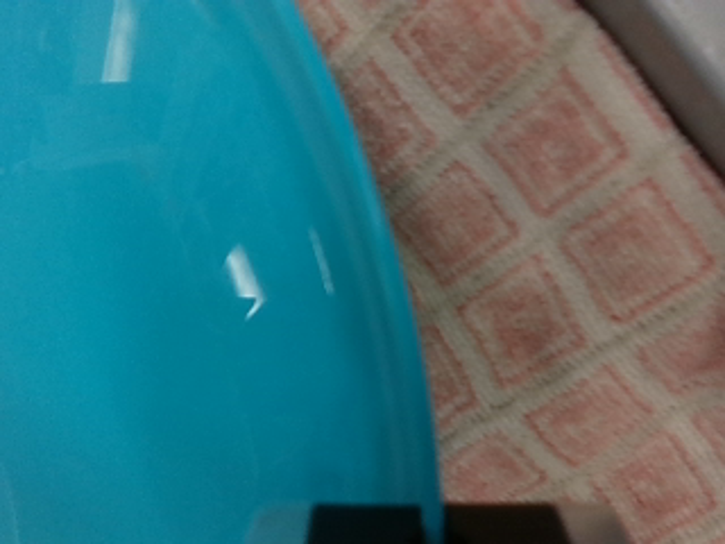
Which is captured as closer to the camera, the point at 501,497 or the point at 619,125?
the point at 619,125

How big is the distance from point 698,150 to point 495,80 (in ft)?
0.105

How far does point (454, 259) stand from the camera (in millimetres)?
123

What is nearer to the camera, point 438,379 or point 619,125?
point 619,125

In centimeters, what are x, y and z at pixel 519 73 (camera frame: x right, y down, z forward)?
(2.3, -3.0, 10.8)

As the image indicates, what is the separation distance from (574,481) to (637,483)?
11 mm

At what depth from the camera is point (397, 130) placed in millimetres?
117

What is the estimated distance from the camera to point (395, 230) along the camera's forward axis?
0.126m

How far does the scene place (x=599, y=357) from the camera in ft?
0.382

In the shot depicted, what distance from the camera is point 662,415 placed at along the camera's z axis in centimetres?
12.1

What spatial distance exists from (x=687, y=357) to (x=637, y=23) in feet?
0.175

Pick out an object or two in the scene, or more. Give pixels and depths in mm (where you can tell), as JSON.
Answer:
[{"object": "plate", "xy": [159, 273]}, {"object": "cloth", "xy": [567, 250], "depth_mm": 114}]

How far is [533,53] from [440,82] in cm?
1.5

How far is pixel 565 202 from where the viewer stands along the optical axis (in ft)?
0.368

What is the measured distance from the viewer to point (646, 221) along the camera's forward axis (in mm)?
107

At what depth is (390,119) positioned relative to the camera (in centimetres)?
11.7

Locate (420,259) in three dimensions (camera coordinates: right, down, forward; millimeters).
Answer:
(8, -2, 126)
